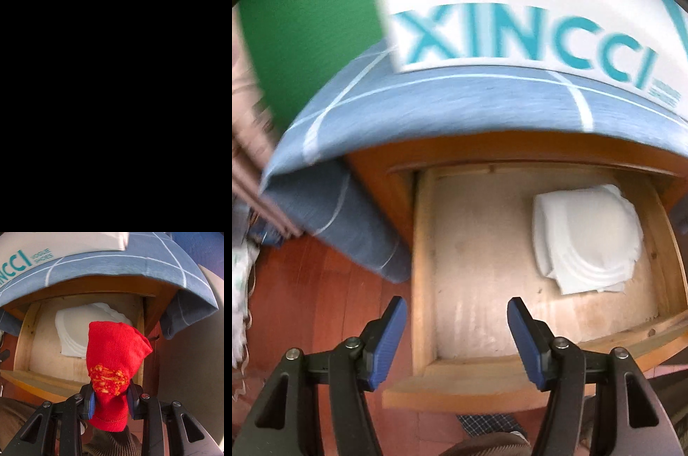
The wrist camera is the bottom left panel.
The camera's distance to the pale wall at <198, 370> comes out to 182 mm.
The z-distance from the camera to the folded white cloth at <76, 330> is 230 mm.
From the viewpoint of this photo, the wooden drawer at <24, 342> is 243 mm away.
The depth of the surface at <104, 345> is 93 mm.
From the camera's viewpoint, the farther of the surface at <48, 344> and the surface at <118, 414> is the surface at <48, 344>.
